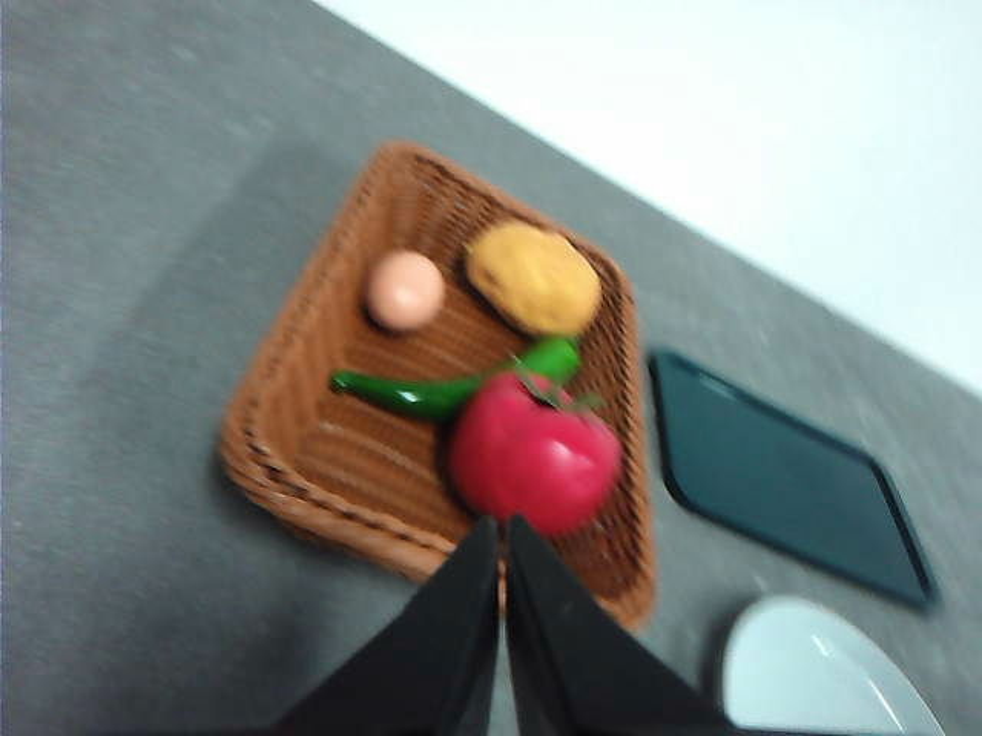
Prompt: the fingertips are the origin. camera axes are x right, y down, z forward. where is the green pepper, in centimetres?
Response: (-3.0, -2.1, 24.5)

